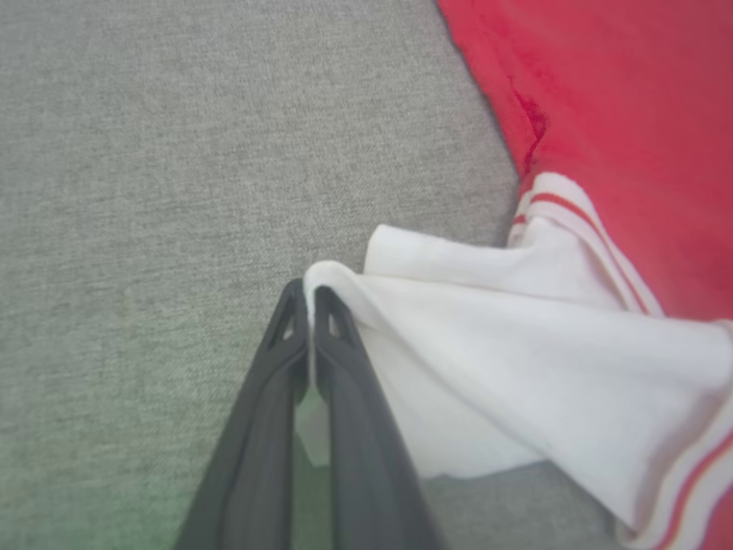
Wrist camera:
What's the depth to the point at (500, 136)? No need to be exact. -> 13 cm
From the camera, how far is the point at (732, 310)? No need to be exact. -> 11 cm
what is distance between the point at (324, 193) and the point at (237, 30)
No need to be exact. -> 9 cm
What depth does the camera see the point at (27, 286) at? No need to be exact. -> 10 cm
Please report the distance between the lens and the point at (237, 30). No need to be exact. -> 14 cm
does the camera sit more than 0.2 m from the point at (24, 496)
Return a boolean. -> false
